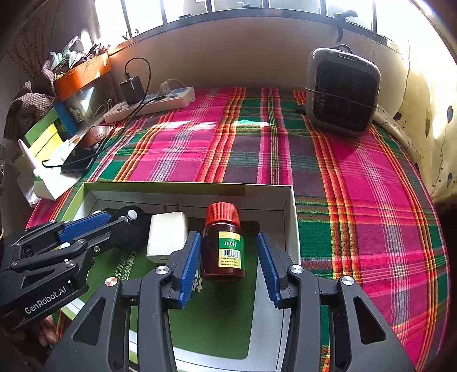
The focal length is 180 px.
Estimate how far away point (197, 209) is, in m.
0.162
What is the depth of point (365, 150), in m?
0.202
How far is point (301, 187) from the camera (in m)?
0.173
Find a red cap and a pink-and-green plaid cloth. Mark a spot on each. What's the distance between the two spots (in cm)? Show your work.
Red cap: pixel (218, 212), depth ≈ 12.7 cm
Pink-and-green plaid cloth: pixel (368, 224), depth ≈ 13.4 cm
Difference across the image ≈ 15.2 cm
Depth difference = 13.4 - 12.7 = 0.7 cm
Straight-line distance = sqrt(difference across the image^2 + depth difference^2) = sqrt(15.2^2 + 0.7^2) = 15.2 cm
